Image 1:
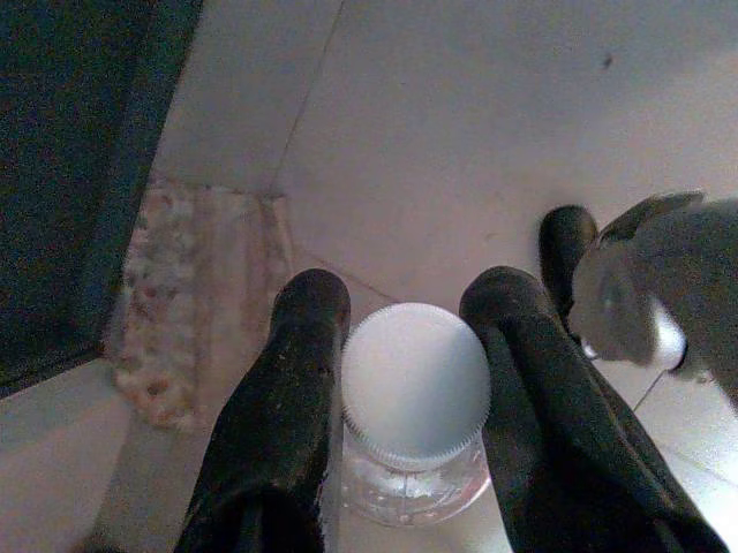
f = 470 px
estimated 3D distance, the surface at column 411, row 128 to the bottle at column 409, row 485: 55.1 centimeters
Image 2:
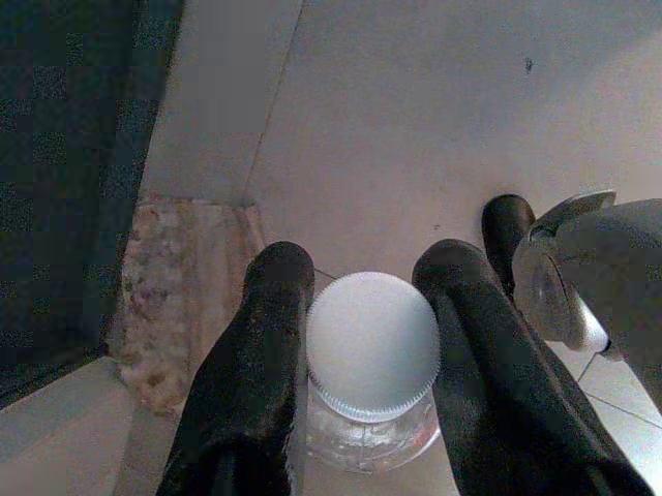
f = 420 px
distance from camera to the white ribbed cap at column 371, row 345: 7.8 centimeters
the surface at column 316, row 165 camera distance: 62.1 centimeters
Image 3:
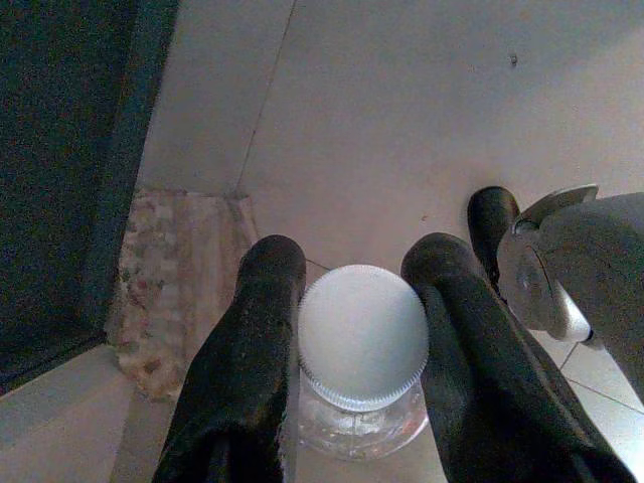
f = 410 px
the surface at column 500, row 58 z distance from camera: 55.1 centimeters
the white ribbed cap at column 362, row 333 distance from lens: 7.9 centimeters
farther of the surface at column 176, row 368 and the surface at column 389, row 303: The surface at column 176, row 368
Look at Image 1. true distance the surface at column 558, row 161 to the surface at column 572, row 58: 11.8 centimeters
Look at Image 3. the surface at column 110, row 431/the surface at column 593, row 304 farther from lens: The surface at column 110, row 431
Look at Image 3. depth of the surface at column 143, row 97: 59.9 centimeters
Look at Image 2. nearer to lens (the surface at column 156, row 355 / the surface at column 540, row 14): The surface at column 540, row 14
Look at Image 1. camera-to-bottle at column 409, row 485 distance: 8.9 centimeters
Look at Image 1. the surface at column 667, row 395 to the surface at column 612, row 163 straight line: 29.8 centimeters
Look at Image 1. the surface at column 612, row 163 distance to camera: 55.4 centimeters
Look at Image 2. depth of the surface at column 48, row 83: 47.4 centimeters
